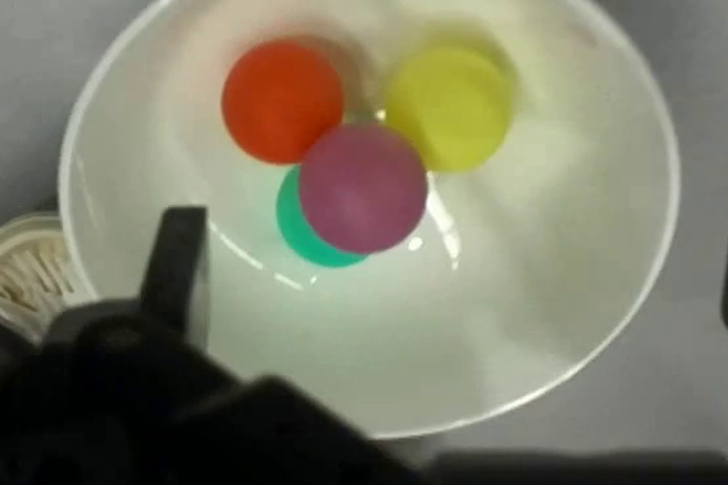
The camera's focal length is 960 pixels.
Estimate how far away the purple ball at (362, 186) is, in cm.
30.3
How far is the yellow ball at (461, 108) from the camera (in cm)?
30.0
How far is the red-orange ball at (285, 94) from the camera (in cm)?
30.7
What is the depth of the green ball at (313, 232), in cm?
33.3
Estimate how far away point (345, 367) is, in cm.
33.2
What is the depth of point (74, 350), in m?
0.114
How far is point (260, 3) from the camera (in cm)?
31.6
